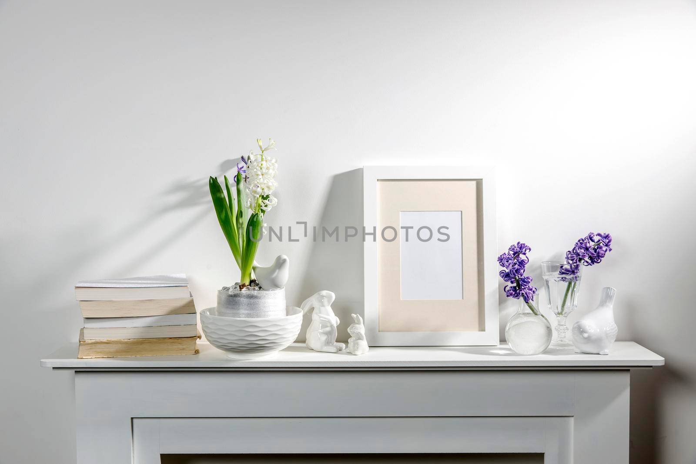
I need the width of the round glass vase seen at column 561, row 298.
Answer: about 5.8 centimeters
Give me the depth of the white book cover seen at column 138, row 332.
Answer: about 109.8 centimeters
How far is the silver flower pot seen at column 251, row 302 from the white porcelain bowl seen at column 250, row 333?
Answer: about 5.2 centimeters
What's the spatial distance between the white rabbit figurine seen at column 322, row 323 and the white book cover seen at column 138, row 332?
Answer: about 32.7 centimeters
Estimate the actual length of the white book cover seen at column 138, row 332.
Answer: about 19.9 centimeters
